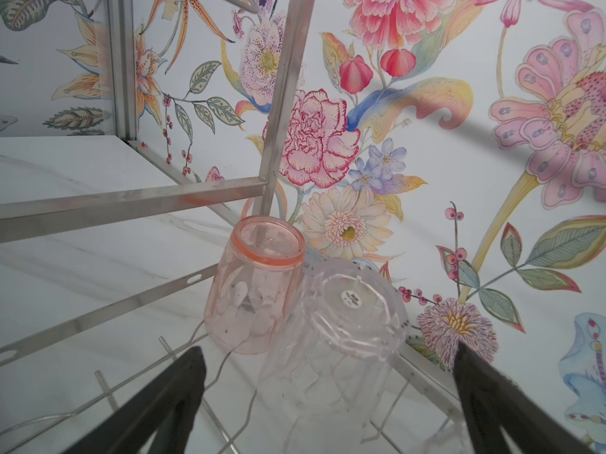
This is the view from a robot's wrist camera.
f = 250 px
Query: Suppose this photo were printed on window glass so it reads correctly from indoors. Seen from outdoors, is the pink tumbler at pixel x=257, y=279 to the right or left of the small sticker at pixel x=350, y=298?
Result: Right
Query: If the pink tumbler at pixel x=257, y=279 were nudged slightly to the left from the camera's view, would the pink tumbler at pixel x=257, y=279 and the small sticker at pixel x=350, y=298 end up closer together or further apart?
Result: Further apart
